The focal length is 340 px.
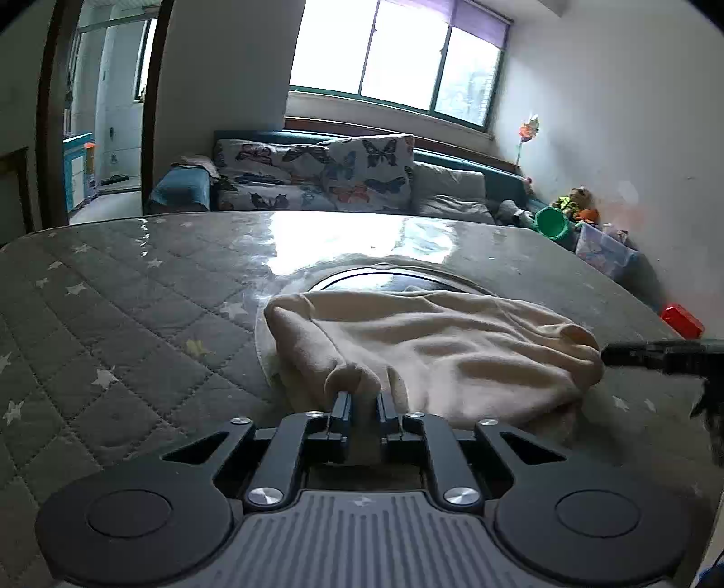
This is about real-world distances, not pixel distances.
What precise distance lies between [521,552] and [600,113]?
9.634 ft

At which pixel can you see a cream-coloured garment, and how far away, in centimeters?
(435, 348), 24.0 centimeters

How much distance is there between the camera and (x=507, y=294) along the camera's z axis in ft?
1.480

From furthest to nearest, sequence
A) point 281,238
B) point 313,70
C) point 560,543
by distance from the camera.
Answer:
1. point 313,70
2. point 281,238
3. point 560,543

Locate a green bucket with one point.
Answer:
[552,224]

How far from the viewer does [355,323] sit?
0.264 metres

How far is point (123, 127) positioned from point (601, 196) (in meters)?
4.802

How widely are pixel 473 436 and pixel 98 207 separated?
11.545 feet

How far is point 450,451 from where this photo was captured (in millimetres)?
84

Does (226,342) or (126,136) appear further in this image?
(126,136)

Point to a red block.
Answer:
[681,319]

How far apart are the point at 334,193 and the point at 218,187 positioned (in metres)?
0.634

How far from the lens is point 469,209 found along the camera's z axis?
2.044 m

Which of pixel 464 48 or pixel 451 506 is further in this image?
pixel 464 48

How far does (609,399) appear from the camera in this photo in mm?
287

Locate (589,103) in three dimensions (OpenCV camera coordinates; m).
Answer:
(1.773, -1.694, 1.805)

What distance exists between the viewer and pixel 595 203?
1.992 m

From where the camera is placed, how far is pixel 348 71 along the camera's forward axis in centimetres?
229.6

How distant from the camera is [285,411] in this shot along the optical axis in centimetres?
21.9

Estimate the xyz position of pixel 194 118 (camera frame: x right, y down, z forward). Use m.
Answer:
(-0.990, -1.167, 1.535)
